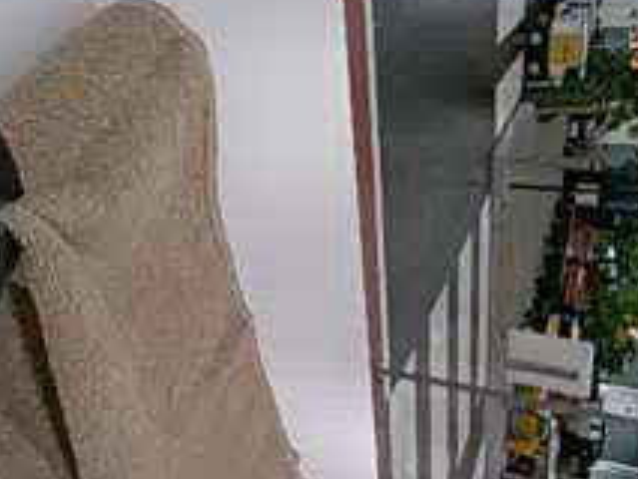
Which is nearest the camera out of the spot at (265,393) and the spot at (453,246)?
That would be the spot at (265,393).
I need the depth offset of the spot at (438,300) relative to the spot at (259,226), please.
By about 4.49m.
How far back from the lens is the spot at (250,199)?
I'd say 0.43m.
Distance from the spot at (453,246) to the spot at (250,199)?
Estimated: 4.94m.
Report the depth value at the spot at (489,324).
Maybe 7.02m.
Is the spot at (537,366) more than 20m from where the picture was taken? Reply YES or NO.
NO
